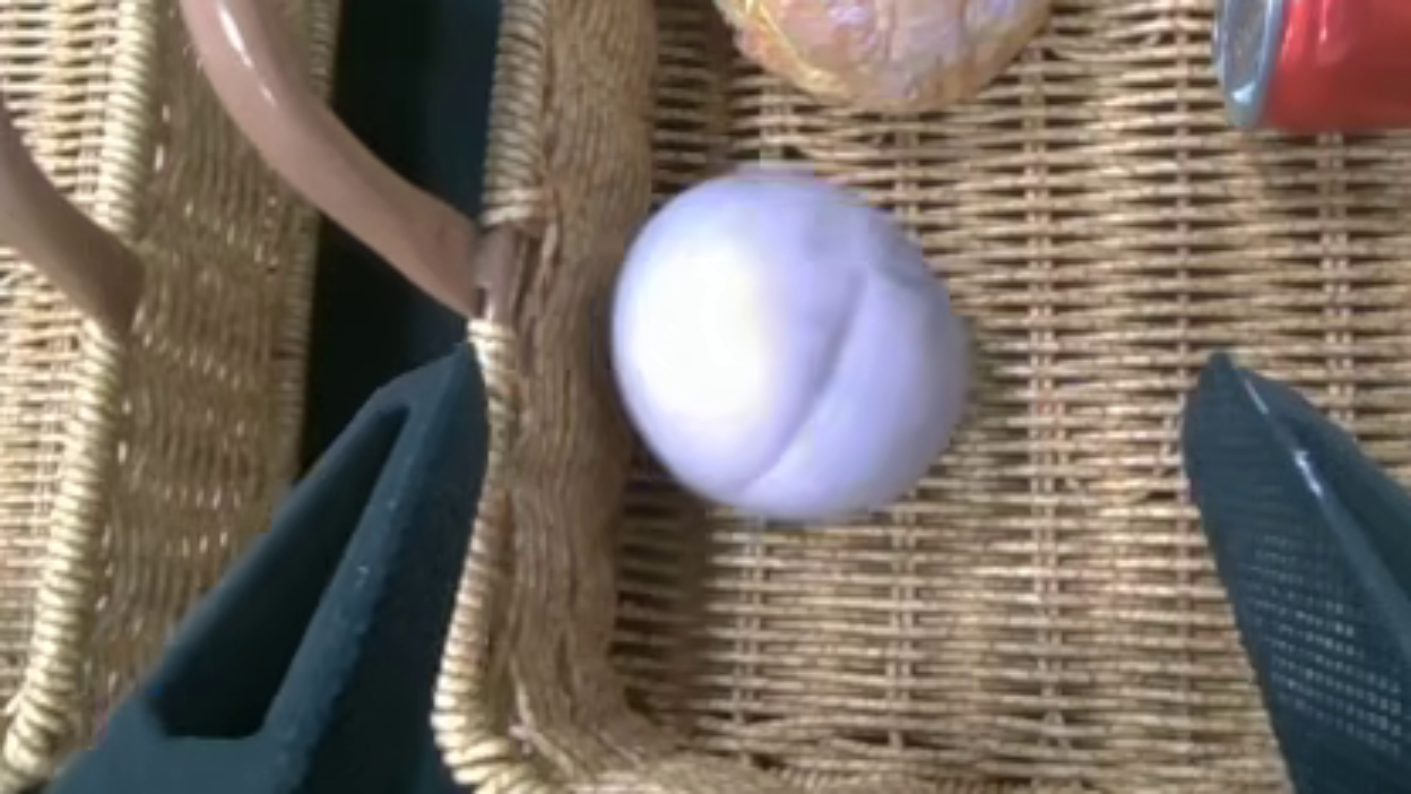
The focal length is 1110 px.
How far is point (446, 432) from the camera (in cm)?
11.3
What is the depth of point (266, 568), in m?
0.096
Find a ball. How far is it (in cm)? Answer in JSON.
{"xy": [785, 330], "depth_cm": 18.8}
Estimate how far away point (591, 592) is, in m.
0.218
